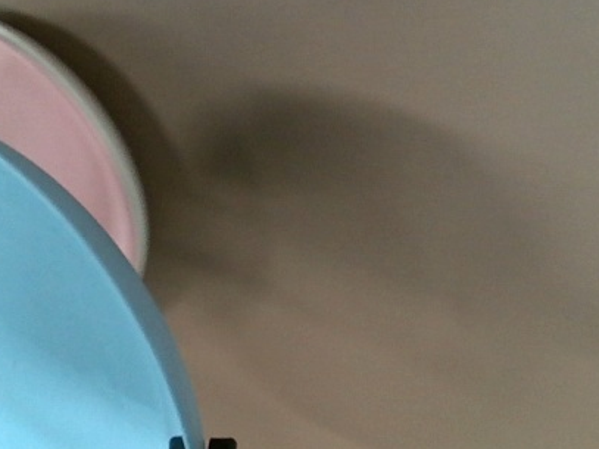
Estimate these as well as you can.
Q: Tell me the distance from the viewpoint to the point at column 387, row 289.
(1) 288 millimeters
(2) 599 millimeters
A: (1)
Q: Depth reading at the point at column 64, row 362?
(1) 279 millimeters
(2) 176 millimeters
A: (2)
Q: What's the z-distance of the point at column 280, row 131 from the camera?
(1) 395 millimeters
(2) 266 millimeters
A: (2)
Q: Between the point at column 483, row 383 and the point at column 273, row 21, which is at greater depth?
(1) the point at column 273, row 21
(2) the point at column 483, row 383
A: (2)
